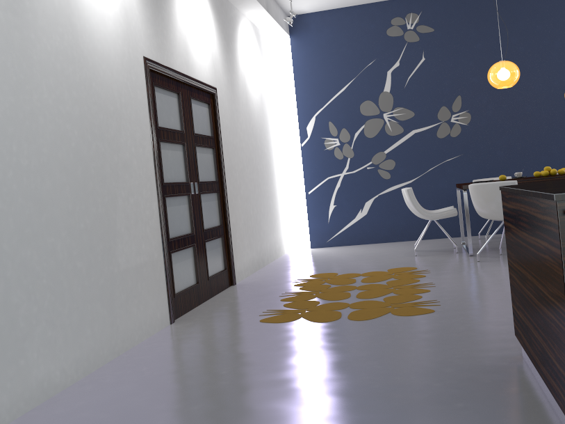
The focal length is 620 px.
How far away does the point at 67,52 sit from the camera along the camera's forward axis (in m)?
3.61

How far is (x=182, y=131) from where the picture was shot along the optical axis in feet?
17.7

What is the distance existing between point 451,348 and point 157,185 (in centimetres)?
249

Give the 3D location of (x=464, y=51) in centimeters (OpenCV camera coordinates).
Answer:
(257, -226, 866)

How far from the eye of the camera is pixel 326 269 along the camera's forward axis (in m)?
6.93

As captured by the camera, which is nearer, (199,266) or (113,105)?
(113,105)

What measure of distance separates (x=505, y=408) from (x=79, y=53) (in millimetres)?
3036

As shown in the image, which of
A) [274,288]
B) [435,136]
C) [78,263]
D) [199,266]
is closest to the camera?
[78,263]

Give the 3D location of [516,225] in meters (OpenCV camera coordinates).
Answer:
(1.04, 0.06, 2.77)

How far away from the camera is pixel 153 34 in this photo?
16.1ft

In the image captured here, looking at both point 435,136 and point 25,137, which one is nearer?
point 25,137

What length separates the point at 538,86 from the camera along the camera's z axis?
8.48 m

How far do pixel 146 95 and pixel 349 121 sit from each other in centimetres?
486

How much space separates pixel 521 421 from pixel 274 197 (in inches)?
251

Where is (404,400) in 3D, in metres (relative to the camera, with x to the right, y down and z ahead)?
(0.52, 0.81, 2.67)

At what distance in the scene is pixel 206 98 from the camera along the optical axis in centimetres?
611

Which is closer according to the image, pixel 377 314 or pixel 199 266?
pixel 377 314

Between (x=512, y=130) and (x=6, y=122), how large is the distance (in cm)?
724

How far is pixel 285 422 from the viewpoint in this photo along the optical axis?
255 cm

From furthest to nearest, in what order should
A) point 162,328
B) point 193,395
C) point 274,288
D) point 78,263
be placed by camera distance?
1. point 274,288
2. point 162,328
3. point 78,263
4. point 193,395

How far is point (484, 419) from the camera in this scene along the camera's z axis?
2390mm

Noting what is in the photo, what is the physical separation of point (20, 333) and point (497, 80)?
5.88m

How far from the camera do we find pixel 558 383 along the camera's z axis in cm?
218
